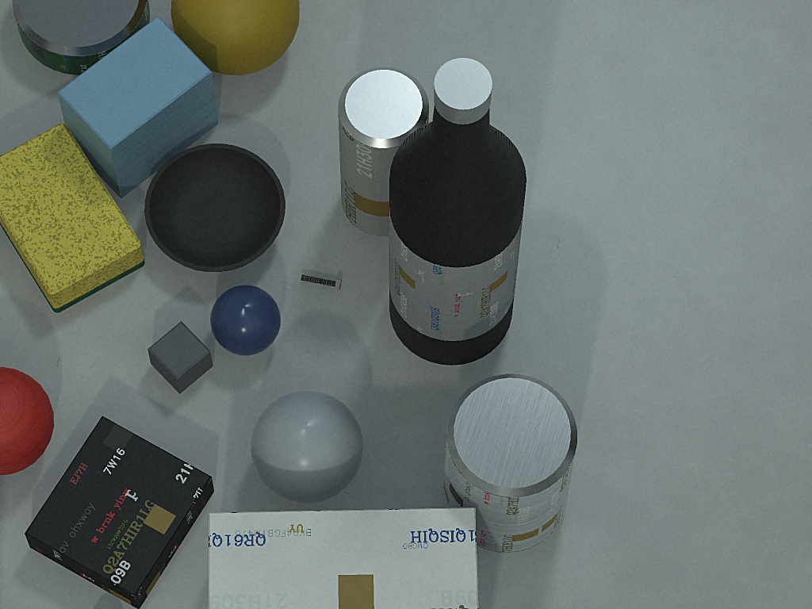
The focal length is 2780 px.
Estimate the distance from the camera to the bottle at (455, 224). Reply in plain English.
It's 5.0 ft away.
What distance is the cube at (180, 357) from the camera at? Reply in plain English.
About 5.5 ft from the camera.
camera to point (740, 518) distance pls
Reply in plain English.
Its depth is about 5.4 ft.
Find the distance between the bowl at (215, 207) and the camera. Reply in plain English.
I'd say 5.7 ft.
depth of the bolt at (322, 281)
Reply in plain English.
About 5.6 ft from the camera.
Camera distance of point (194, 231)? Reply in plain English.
Estimated at 5.7 ft.
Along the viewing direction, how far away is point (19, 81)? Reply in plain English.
Looks like 5.8 ft.
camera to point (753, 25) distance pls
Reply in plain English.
5.9 ft, roughly.
